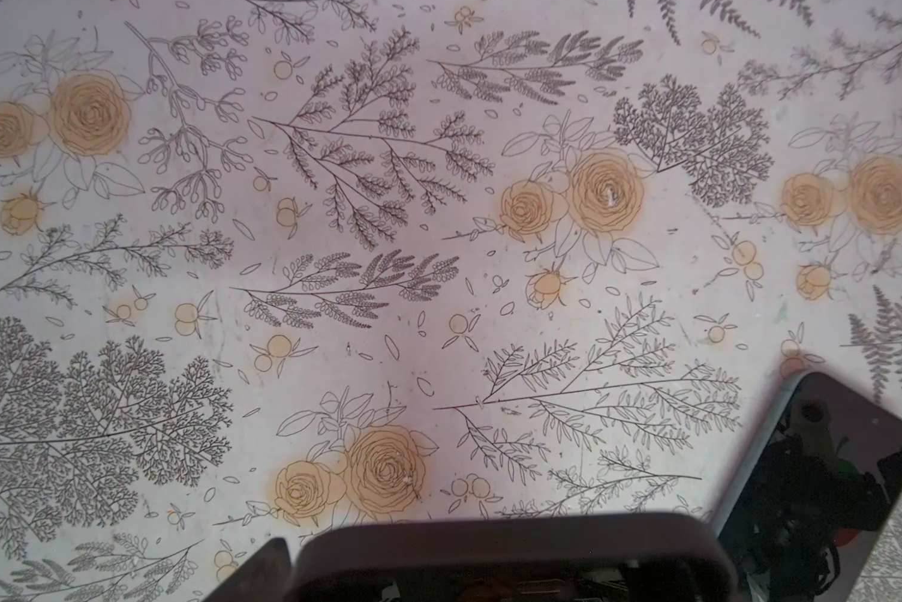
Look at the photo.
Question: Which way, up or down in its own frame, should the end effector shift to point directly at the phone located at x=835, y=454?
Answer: down

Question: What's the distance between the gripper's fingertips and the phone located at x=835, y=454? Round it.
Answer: 19 centimeters

